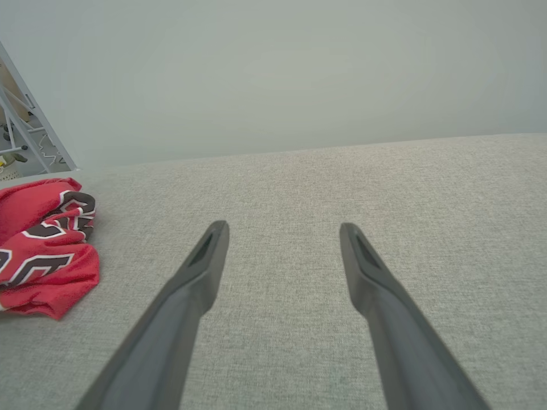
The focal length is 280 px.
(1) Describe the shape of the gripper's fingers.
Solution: Long and tapered, with narrow rounded tips
(2) Is the spot at (458, 151) at a shallower depth than the spot at (444, 216)? (Y/N)
Solution: N
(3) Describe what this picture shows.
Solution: Two grey gripper fingers reach over a mostly bare, light grey textured surface, with a crumpled red cloth with black and white markings at the left and part of a metal ladder-like frame behind it.
(4) Along the viewing direction, how far away is the garment at (17, 245)? (Unit: mm) Roughly is fine.
Solution: 207 mm
(5) i need the depth for the spot at (86, 319)
(Unit: mm) Roughly is fine.
Solution: 203 mm
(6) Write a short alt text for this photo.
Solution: Gripper over grey surface with red cloth
